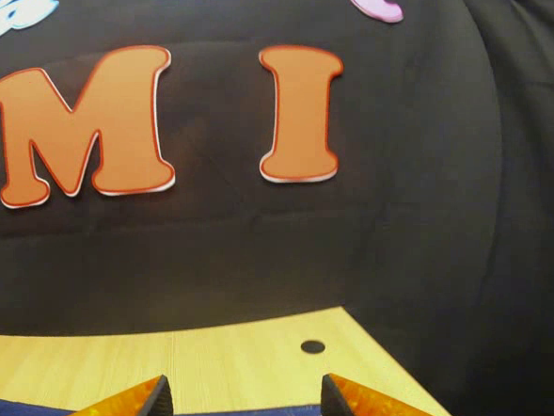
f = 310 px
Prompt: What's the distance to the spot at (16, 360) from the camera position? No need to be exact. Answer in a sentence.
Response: It's roughly 41 cm from the lens.

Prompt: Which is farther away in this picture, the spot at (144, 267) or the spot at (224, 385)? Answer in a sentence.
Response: The farther one is the spot at (144, 267).

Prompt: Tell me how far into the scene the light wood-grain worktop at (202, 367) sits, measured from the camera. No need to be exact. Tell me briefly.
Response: Maybe 50 cm.

